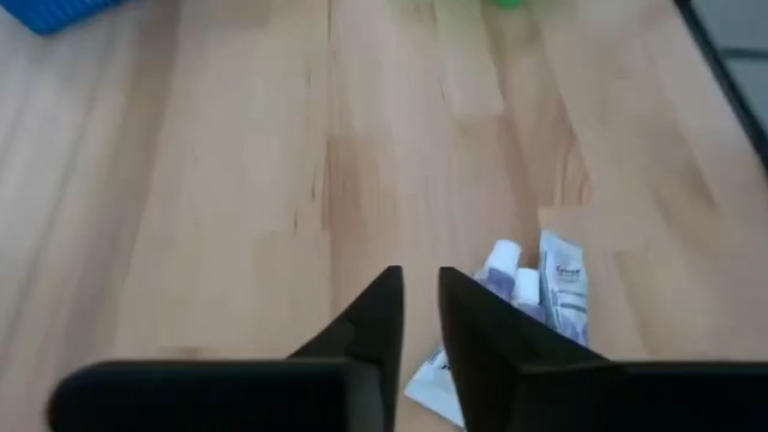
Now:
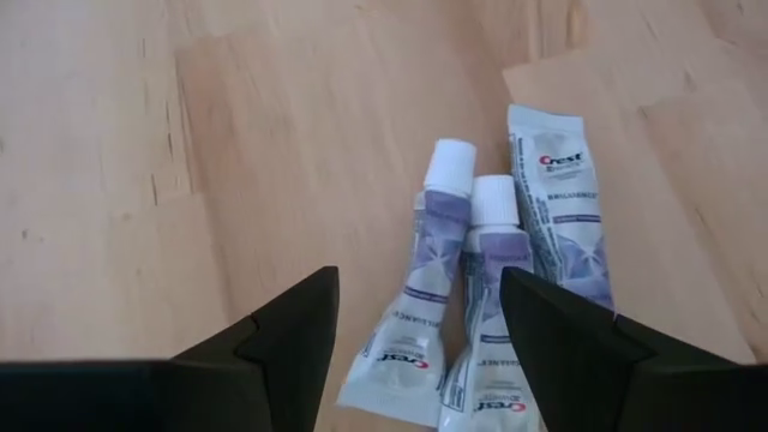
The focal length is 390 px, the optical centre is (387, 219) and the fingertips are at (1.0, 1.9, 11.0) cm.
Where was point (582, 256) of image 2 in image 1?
[575, 330]
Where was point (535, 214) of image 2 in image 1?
[549, 299]
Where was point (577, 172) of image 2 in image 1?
[577, 280]
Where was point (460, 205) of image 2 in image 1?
[509, 282]
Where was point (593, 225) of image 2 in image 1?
[582, 314]
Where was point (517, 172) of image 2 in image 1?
[541, 271]
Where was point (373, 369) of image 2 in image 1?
[435, 375]
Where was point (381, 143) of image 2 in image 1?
[455, 230]
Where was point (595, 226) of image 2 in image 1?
[584, 315]
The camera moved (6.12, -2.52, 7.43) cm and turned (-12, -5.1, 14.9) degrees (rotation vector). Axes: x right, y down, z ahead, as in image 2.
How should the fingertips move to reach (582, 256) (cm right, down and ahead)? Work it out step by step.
In image 1: (575, 330)
Lens distortion: small
Corrected for the turn = (575, 330) rotated by (12, 5.1, -14.9) degrees = (627, 192)
Parallax in y = 192 - 256 = -64 px
Pixels from centre = 192 - 219 = -27 px
Depth = (focal length * move down - pixels from centre * move ahead) / parallax = (390 * (-2.52) - (-27) * 7.43) / (-64) = (-982.8 - (-200.61)) / (-64) = -782.19 / (-64) = 12.2 cm
Right of the camera = (x - centre x) * depth / focal length = (582 - 387) * 12.2 / 390 = 6.1 cm
Down from the camera = (y - centre y) * depth / focal length = (256 - 219) * 12.2 / 390 = 1.2 cm
Offset = (right, down, depth) - fingertips = (6.1, 1.2, 12.2) - (1.0, 1.9, 11.0) = (5.1, -0.7, 1.2) cm
Between the fingers? no
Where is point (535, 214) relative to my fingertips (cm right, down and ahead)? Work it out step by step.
In image 1: (549, 299)
Lens distortion: small
Corrected for the turn = (549, 299) rotated by (12, 5.1, -14.9) degrees = (594, 169)
Parallax in x = 594 - 535 = 59 px
Pixels from centre = 594 - 387 = 207 px
Depth = (focal length * move right - pixels from centre * move ahead) / parallax = (390 * 6.12 - 207 * 7.43) / 59 = (2386.8 - 1538.01) / 59 = 848.79 / 59 = 14.4 cm
Right of the camera = (x - centre x) * depth / focal length = (535 - 387) * 14.4 / 390 = 5.5 cm
Down from the camera = (y - centre y) * depth / focal length = (214 - 219) * 14.4 / 390 = -0.2 cm
Offset = (right, down, depth) - fingertips = (5.5, -0.2, 14.4) - (1.0, 1.9, 11.0) = (4.5, -2.1, 3.4) cm
Between the fingers? no
